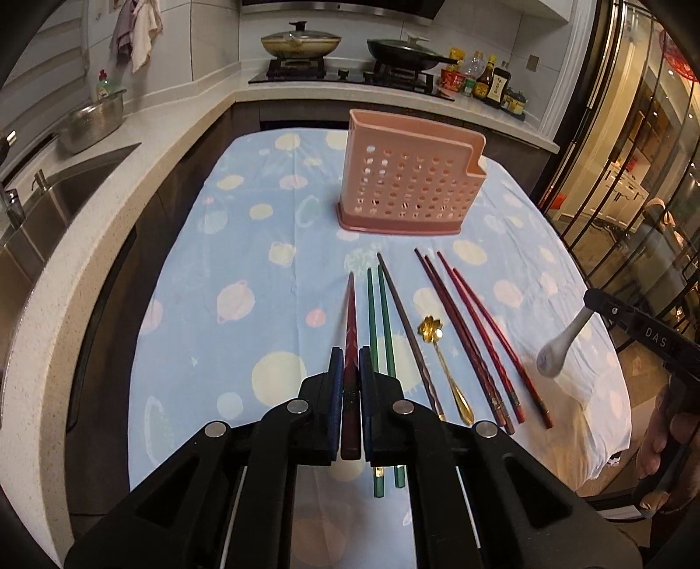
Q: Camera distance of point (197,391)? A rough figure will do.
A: about 201 millimeters
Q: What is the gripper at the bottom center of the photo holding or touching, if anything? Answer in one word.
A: Chopstick
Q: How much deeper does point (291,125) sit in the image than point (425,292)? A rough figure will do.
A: about 465 millimeters
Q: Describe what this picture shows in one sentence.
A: In a kitchen, a gripper reaches over a table with a blue dotted cloth, where chopsticks, a gold spoon and a pink perforated holder are laid out, while a second gripper at the right is by a white spoon.
